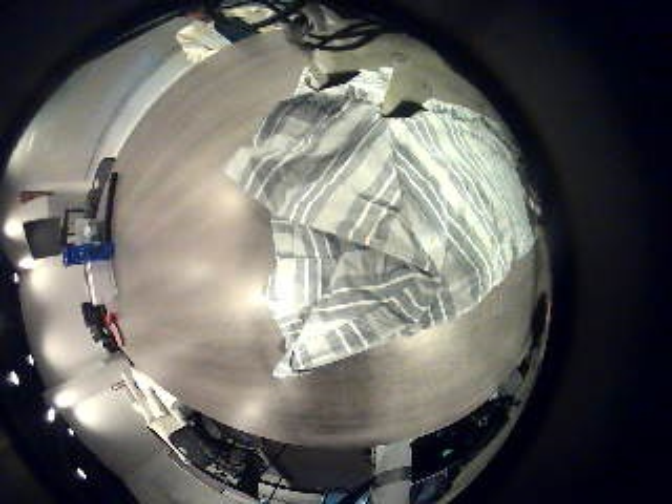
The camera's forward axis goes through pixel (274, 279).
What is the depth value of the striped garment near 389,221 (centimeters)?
Looks like 10.0 cm.
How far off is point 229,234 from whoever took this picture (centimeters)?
Point 229,234 sits about 20.8 cm away.
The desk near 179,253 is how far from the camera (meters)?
Looks like 0.257 m.
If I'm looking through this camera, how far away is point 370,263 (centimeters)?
It's roughly 12.2 cm from the lens.
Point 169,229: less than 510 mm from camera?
yep
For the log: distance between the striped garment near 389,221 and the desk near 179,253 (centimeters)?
The distance is about 30.4 cm.
